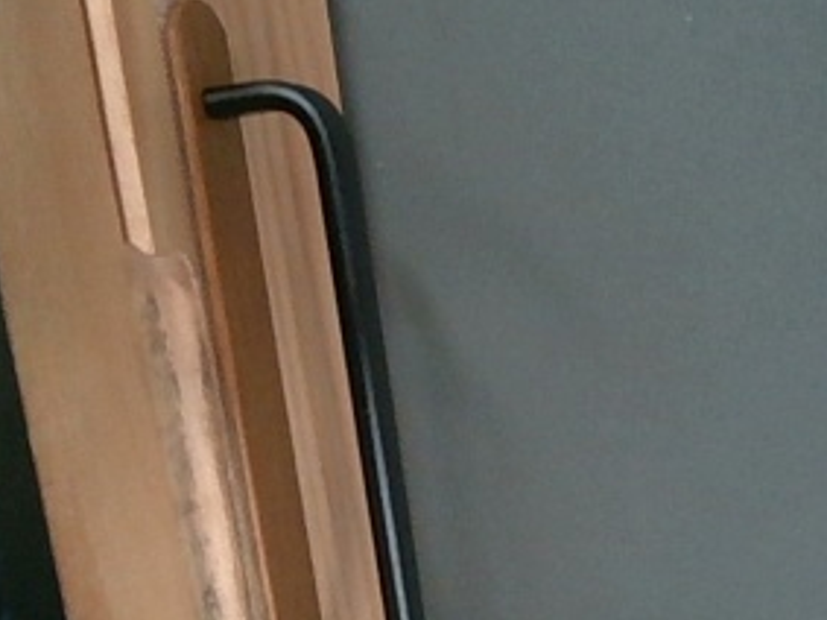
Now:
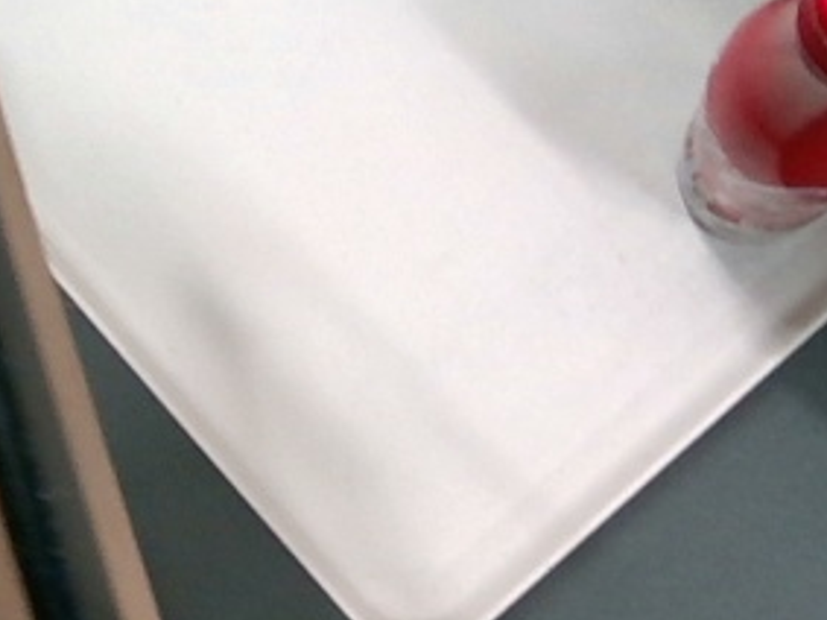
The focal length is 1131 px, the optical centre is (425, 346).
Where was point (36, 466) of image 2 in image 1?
moved
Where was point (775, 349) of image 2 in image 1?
out of view
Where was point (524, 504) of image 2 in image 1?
out of view
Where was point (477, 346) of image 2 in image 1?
out of view
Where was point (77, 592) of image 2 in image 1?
moved
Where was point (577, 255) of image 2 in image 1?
out of view
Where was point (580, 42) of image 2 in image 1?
out of view
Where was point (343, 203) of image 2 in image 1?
out of view
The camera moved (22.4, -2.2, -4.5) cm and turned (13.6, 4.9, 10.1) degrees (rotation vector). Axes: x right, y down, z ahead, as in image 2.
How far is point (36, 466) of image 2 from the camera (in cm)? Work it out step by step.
Same point in image 1: it moved, so can't triangulate
Depth by eye ≈ 16.3 cm
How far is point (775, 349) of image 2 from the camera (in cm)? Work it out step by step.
Same point in image 1: out of view, so can't triangulate
Depth by eye ≈ 39.3 cm
